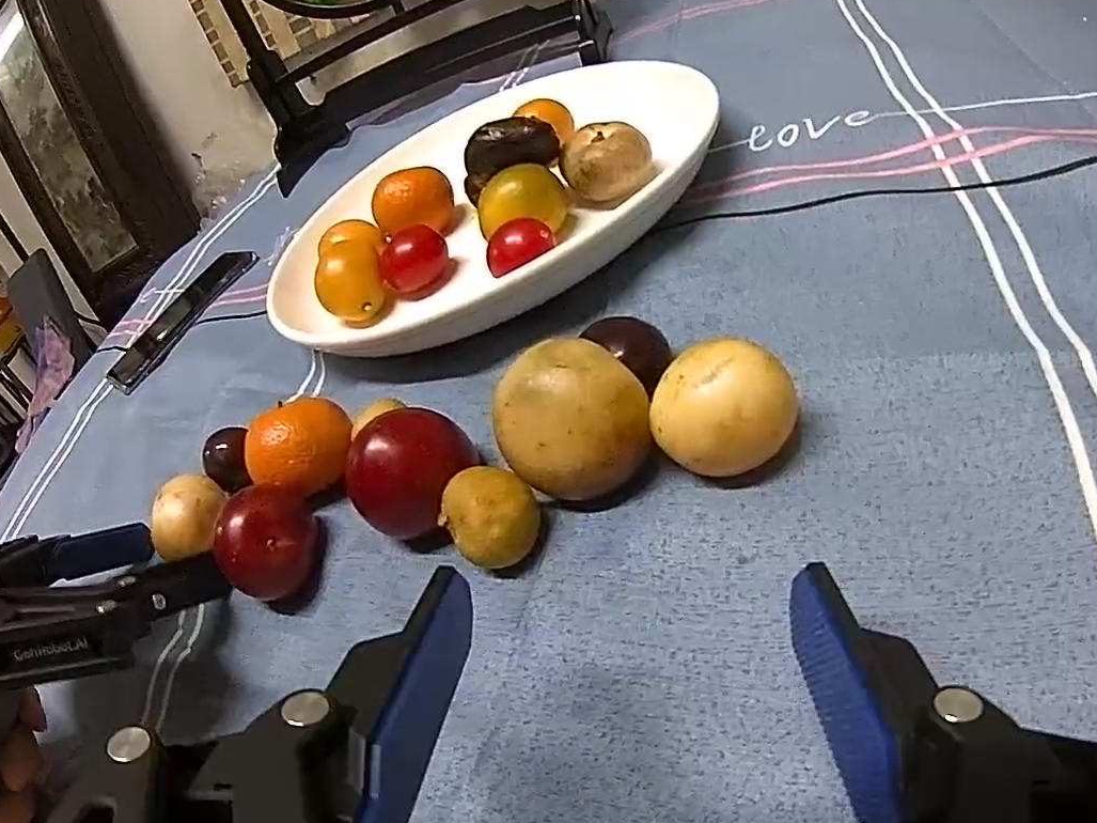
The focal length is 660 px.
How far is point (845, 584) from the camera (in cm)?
14.4
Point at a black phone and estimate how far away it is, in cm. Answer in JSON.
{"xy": [154, 343], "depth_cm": 41.6}
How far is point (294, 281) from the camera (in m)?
0.326
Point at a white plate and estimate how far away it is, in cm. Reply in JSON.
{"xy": [671, 102], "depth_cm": 32.5}
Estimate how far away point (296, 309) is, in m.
0.304
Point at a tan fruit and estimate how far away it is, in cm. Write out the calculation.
Location: (492, 516)
Edge pixels: (452, 478), (528, 553)
Span in pixels = √((528 - 452)² + (553 - 478)²) = 107 px
Actual span ≈ 2.9 cm
Distance from the camera = focal length · actual span / span in pixels = 660 · 2.9 / 107 = 17.9 cm
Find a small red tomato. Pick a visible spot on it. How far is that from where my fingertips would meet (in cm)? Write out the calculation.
Where the fingertips would meet: pixel (641, 592), depth ≈ 12.9 cm
Small red tomato: pixel (522, 236), depth ≈ 25.2 cm
Ahead = object depth - fingertip depth = 25.2 - 12.9 = 12.3 cm
Right of the fingertips ≈ -4.6 cm
Down from the fingertips ≈ -10.6 cm
Distance = √(ahead² + right² + down²) = √(12.3² + (-4.6)² + (-10.6)²) = 16.9 cm
